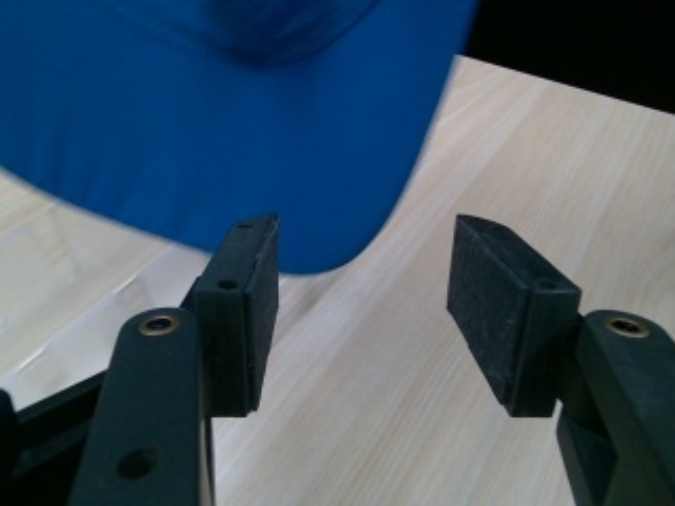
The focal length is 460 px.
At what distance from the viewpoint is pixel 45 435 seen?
0.212 feet

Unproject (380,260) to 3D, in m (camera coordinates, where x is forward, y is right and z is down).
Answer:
(0.268, 0.025, 0.004)

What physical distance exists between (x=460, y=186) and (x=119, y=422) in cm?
28.6

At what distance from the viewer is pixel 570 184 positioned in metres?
0.311

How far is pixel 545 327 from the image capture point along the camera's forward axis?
0.259 ft

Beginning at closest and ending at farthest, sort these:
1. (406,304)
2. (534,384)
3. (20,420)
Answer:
(20,420) < (534,384) < (406,304)

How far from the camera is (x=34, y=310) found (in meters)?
0.232

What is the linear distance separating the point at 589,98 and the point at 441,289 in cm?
25.3

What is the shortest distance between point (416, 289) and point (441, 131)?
0.508 feet

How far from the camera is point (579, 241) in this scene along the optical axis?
10.88 inches

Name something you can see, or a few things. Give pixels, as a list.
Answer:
- blue brim (205, 104)

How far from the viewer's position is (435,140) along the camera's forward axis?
346 mm

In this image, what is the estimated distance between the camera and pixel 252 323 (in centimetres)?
7.9

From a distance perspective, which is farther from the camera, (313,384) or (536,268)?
(313,384)

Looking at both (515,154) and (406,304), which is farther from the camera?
(515,154)

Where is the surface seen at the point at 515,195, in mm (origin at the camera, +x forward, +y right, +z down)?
(304, 118, -39)

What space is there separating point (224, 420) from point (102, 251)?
0.132 m

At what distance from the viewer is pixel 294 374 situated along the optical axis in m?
0.222
